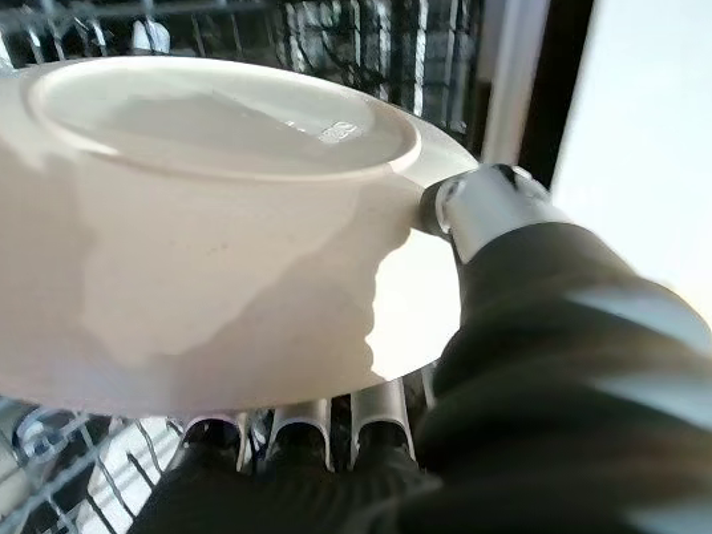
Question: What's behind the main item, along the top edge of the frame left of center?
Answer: a dark wire rack

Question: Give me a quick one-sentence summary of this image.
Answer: A black and silver robotic hand grips an upside-down or tilted pale dish in front of wire racks that look like a dishwasher's.

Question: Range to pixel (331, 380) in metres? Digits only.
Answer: 0.099

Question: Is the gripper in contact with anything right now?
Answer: Yes, it's holding a pale, off-white dish with its underside showing.

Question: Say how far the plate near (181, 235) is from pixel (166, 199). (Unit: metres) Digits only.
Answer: 0.010

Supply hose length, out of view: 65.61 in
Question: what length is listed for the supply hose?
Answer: The supply hose is listed at 65.61 in.

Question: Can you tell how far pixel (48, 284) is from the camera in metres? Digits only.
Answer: 0.083

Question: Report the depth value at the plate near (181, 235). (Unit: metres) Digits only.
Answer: 0.088

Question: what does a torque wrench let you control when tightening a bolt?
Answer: the torque applied

